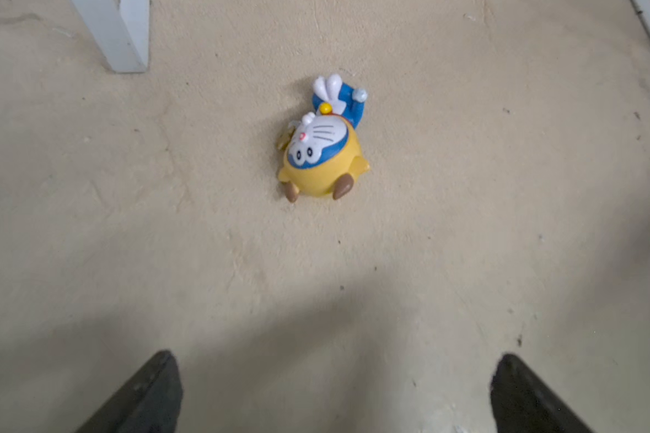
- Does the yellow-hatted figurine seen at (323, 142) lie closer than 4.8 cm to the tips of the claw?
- No
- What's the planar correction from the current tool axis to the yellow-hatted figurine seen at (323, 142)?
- Left 0.6 cm, up 3.8 cm
